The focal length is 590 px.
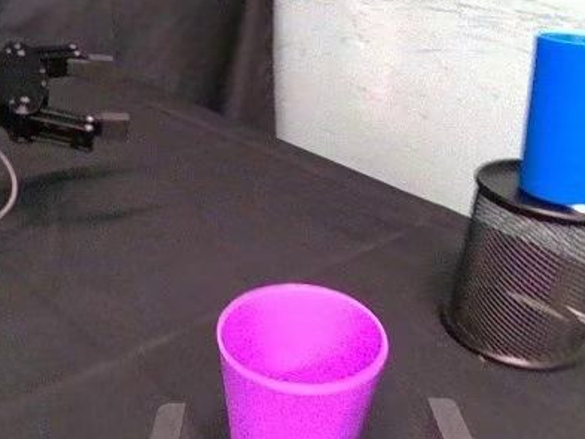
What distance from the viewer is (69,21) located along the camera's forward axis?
2.701ft

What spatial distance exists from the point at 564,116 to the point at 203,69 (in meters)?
0.771

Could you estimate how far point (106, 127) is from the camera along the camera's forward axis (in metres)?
0.398

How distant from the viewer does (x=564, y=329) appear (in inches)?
13.08

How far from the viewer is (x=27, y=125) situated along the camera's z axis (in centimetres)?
37.6

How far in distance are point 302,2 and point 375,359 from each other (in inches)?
35.59

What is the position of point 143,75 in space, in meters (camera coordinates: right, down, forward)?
(-0.236, -0.228, 0.919)

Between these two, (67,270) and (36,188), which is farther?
(36,188)

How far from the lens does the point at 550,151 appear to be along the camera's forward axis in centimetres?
31.0

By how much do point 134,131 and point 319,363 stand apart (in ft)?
1.633

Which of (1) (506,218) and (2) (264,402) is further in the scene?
(1) (506,218)

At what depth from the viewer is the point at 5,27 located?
30.52 inches

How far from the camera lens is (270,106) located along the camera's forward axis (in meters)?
1.062

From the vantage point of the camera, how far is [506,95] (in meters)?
0.765

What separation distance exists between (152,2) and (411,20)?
1.267 feet

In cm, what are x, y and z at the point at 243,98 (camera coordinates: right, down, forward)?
(-8.9, -21.7, 105.6)

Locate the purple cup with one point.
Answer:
(299, 408)

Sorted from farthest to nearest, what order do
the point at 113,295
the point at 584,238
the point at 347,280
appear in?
the point at 347,280 → the point at 113,295 → the point at 584,238
